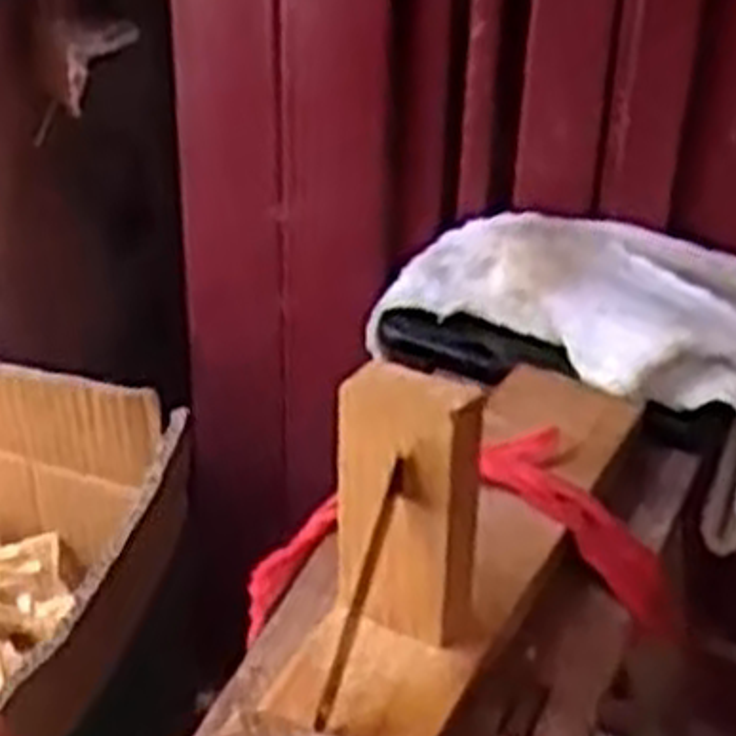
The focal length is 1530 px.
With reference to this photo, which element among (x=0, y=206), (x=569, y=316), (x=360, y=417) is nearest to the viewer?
(x=360, y=417)

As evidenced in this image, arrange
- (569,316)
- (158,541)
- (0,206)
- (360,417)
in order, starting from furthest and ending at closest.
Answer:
1. (0,206)
2. (158,541)
3. (569,316)
4. (360,417)

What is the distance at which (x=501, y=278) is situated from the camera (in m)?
0.724

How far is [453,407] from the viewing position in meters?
0.486

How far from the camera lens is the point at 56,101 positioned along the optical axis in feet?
2.603

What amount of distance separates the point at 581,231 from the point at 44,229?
329 millimetres

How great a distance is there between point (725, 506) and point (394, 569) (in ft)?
0.741

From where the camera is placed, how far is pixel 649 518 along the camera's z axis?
0.637 m

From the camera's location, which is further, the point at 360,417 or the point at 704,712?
the point at 704,712

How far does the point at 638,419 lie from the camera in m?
0.665

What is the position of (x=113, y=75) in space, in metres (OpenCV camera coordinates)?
(-0.132, -0.151, 0.798)

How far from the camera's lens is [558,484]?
61.6 cm

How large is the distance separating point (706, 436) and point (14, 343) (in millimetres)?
436

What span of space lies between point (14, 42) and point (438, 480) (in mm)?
397

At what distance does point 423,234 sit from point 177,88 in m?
0.149

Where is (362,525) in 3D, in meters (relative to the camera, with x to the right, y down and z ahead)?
(-0.002, 0.054, 0.518)

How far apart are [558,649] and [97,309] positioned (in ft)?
1.474

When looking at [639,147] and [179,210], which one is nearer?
[639,147]

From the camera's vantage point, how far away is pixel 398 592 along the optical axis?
535 mm

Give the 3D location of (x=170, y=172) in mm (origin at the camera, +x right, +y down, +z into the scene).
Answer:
(-110, -109, 858)

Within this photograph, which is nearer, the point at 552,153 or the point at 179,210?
the point at 552,153

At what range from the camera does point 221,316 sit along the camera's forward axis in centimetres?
86.2

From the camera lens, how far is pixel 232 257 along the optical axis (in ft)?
2.763
